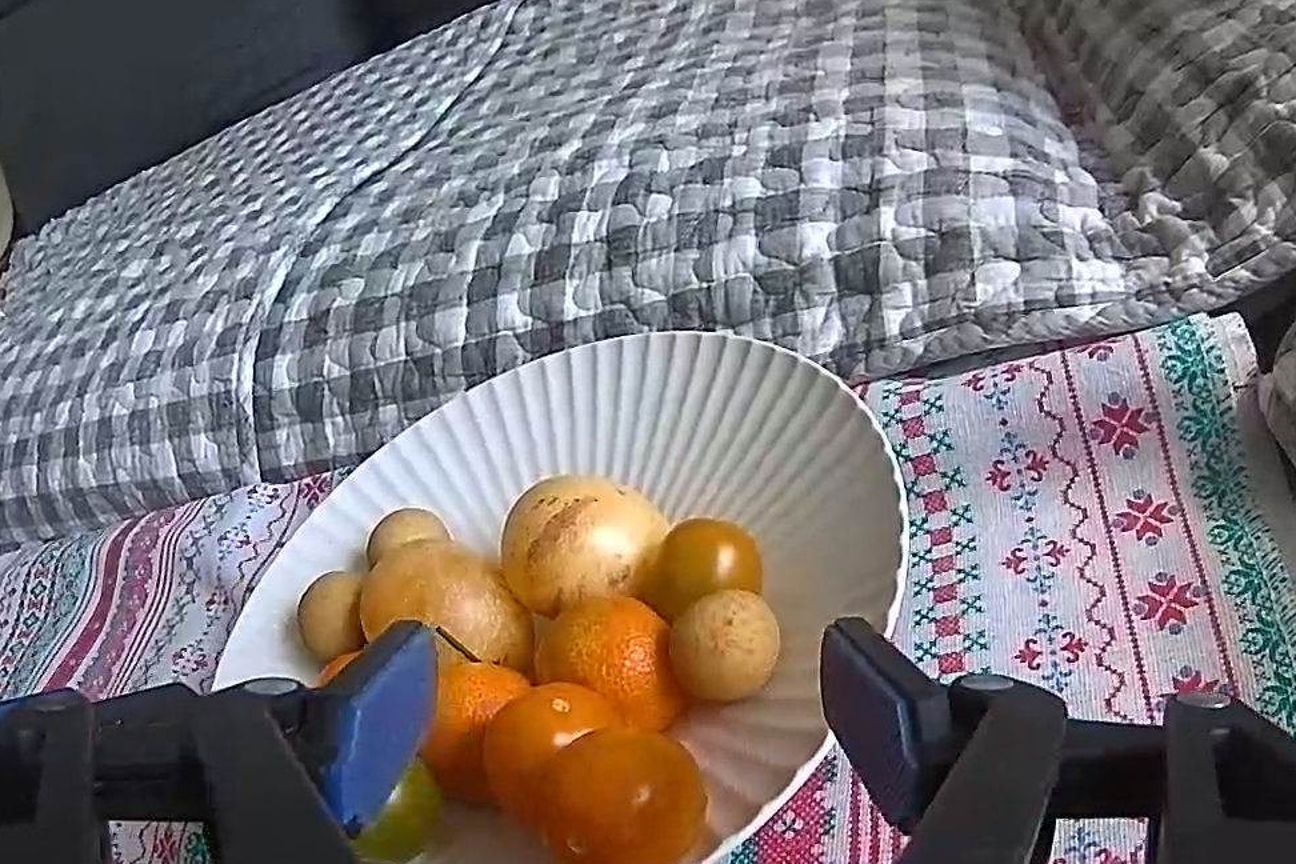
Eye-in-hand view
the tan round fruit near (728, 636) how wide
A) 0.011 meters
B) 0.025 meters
B
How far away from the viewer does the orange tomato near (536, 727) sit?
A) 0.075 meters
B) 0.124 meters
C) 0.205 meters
C
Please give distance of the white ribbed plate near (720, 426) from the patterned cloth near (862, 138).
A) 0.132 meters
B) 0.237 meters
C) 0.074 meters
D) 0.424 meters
A
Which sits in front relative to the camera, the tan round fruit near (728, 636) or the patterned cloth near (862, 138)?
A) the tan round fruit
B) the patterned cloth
A
